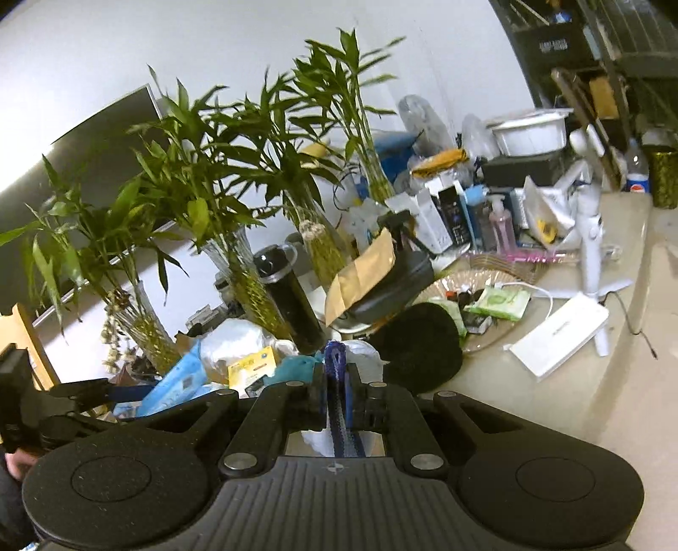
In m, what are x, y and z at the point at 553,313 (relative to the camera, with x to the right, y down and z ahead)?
(0.350, 0.030, 0.421)

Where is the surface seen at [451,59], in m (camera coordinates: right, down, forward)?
(0.505, -1.019, 1.031)

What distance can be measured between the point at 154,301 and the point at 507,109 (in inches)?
63.44

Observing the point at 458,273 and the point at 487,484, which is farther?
the point at 458,273

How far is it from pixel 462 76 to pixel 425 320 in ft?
4.029

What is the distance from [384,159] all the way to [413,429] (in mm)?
1273

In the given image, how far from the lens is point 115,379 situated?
95.7 cm

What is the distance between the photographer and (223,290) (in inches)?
39.92

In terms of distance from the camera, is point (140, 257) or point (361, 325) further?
point (140, 257)

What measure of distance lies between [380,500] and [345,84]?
0.881 meters

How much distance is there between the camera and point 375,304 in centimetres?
60.1

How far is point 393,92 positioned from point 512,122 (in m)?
0.982

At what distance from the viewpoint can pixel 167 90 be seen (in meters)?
0.908

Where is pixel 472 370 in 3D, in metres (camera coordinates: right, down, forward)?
(0.205, 0.114, 0.433)

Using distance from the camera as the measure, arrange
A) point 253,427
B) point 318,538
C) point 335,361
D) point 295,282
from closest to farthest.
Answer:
point 318,538
point 253,427
point 335,361
point 295,282

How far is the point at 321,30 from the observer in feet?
3.699

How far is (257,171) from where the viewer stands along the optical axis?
2.188 feet

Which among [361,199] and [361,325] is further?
[361,199]

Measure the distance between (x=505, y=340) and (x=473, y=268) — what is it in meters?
0.210

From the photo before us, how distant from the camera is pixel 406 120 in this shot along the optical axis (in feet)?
4.324

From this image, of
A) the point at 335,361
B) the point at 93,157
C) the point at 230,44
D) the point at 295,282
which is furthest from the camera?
the point at 230,44

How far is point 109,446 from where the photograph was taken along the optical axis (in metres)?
0.049

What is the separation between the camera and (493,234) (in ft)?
2.139
